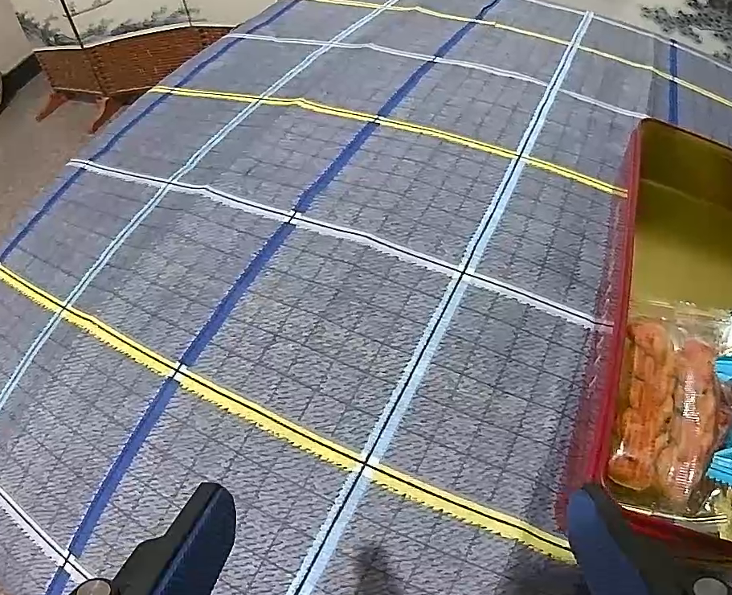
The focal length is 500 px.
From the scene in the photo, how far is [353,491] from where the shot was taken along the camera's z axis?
0.617 feet

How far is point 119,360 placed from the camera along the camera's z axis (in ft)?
0.773

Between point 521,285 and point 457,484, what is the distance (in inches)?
4.21

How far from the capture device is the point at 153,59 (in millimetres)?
1429

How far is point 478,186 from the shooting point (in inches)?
11.29

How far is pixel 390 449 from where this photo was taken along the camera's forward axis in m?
0.197

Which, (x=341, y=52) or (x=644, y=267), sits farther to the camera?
(x=341, y=52)

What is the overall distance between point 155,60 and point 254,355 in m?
1.614

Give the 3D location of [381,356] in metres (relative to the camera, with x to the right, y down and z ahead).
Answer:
(0.007, 0.027, 0.224)

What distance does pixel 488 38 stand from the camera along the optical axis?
41.6cm

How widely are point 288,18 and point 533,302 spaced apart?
426 millimetres

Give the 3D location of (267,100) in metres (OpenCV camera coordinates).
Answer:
(-0.079, -0.157, 0.367)

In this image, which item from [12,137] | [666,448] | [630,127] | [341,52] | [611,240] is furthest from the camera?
[12,137]

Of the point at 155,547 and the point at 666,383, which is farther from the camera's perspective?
the point at 666,383

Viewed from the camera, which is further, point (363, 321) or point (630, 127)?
point (630, 127)

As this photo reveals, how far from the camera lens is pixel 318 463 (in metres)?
0.196

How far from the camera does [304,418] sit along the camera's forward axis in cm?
20.9

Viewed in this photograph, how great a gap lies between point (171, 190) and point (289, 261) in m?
0.116

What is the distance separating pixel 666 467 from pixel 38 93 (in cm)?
282.5

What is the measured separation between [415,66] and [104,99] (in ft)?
5.720

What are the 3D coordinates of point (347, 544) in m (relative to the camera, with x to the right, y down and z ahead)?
(-0.008, 0.095, 0.175)

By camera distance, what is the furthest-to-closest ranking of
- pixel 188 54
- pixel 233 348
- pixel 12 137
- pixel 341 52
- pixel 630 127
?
1. pixel 12 137
2. pixel 188 54
3. pixel 341 52
4. pixel 630 127
5. pixel 233 348

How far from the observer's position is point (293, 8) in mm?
493
